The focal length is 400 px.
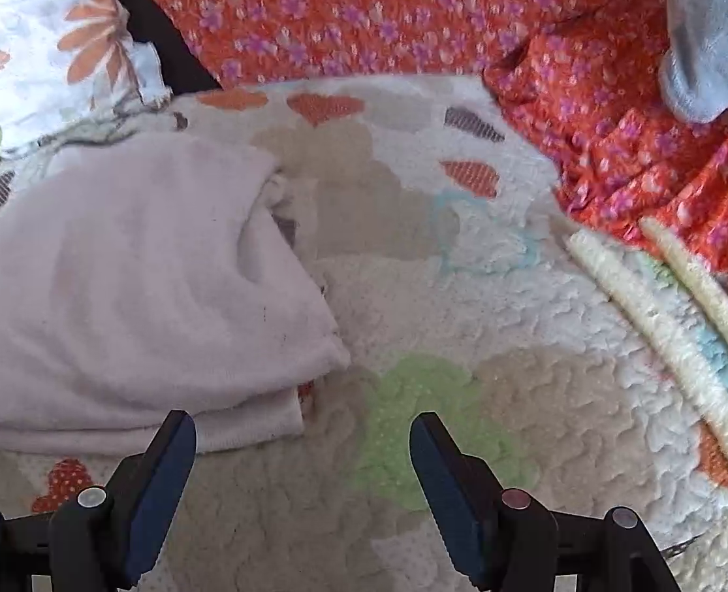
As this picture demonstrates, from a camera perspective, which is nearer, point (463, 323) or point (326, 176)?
point (463, 323)

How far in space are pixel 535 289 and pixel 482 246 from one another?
0.05 meters

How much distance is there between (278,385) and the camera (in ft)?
0.52

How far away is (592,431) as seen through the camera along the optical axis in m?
0.19

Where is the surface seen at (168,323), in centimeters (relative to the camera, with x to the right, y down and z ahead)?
(-8.6, 1.2, 16.3)

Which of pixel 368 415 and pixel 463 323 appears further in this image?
pixel 463 323

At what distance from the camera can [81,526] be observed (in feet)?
0.17

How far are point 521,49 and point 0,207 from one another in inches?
28.43

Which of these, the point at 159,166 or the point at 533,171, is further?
the point at 533,171

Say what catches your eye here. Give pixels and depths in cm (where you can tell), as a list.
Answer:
- heart-patterned quilt (440, 548)
- folded pale pink garment (126, 306): 16.1 cm
- floral pillow (29, 51): 28.6 cm

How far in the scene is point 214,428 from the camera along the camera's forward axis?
0.16 meters

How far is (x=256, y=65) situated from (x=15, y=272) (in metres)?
0.45

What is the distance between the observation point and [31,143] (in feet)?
1.13

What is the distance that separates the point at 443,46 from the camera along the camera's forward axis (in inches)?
20.09

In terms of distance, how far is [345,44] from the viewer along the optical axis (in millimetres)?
484

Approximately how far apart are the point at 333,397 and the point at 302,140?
0.26 meters

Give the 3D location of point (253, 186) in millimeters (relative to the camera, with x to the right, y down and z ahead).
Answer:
(-69, -71, 245)

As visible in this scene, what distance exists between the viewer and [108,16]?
0.32 m
